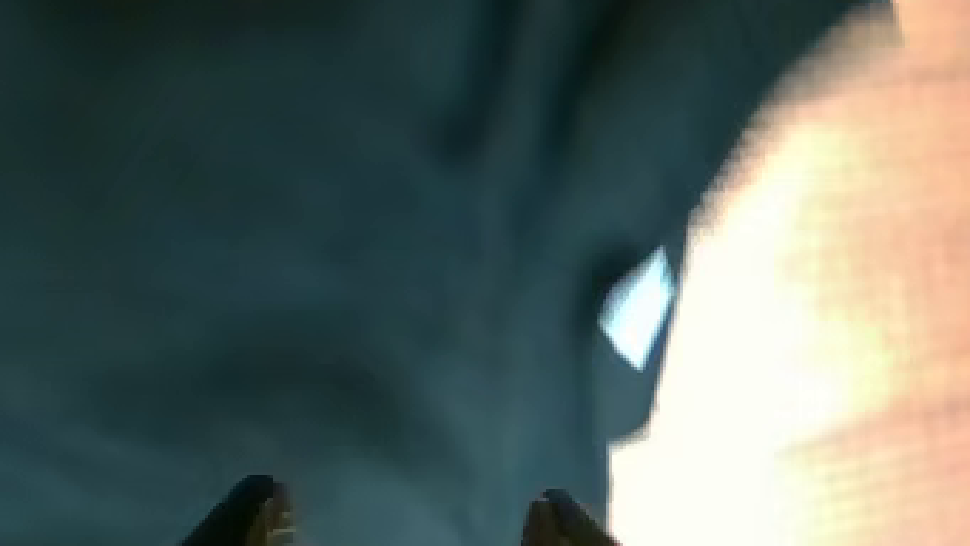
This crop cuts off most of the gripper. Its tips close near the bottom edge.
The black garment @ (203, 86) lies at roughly 20.7 cm from the camera.
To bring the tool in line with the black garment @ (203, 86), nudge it left.
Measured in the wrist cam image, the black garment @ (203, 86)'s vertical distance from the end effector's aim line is 0.4 cm up.
